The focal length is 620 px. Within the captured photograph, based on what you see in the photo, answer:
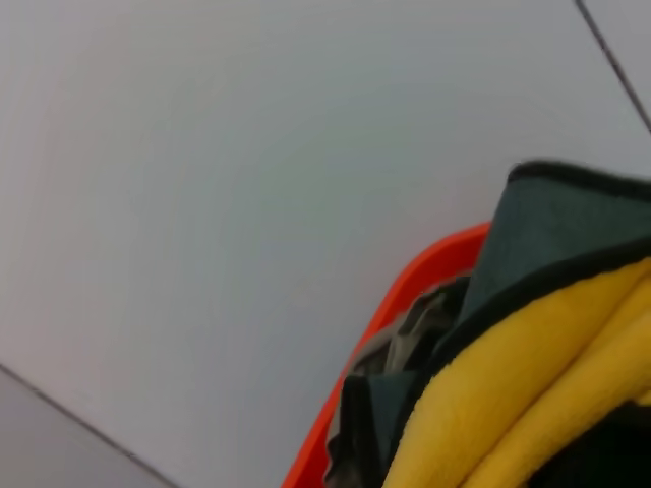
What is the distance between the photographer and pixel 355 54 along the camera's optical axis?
14.48 inches

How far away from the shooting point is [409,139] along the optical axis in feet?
1.265

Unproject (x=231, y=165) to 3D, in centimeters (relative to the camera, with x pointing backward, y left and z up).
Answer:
(-37.9, 5.3, 5.0)

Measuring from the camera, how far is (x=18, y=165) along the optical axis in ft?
1.229

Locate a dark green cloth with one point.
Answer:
(549, 234)

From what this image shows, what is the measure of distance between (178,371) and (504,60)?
0.287m

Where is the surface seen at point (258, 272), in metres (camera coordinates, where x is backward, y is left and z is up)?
(-0.401, 0.039, -0.017)

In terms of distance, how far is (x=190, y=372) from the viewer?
0.418 meters

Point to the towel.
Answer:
[529, 407]

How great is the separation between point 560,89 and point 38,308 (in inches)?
14.00

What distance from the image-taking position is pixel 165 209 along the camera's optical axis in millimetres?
384

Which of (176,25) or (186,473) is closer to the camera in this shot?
(176,25)

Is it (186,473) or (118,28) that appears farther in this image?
(186,473)

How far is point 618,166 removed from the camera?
16.06 inches

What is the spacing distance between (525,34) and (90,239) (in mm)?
292

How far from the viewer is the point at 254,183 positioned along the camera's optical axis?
15.12 inches

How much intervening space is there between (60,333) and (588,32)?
0.378 metres

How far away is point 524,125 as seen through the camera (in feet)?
1.285
